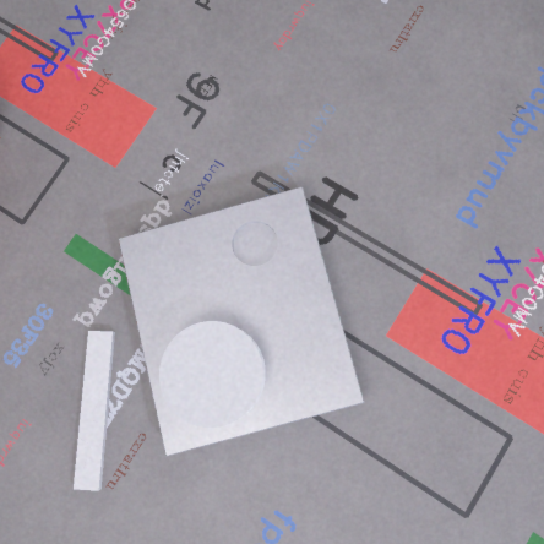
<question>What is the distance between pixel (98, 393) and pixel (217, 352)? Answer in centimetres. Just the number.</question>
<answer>7.4</answer>
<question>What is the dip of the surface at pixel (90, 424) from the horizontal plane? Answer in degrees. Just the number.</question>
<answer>0</answer>
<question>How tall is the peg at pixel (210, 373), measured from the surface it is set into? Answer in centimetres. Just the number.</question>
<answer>1.2</answer>
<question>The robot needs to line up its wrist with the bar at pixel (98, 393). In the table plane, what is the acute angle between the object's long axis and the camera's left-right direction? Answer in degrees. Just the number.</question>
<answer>88</answer>
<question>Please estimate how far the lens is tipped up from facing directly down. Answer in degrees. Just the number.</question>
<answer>11</answer>
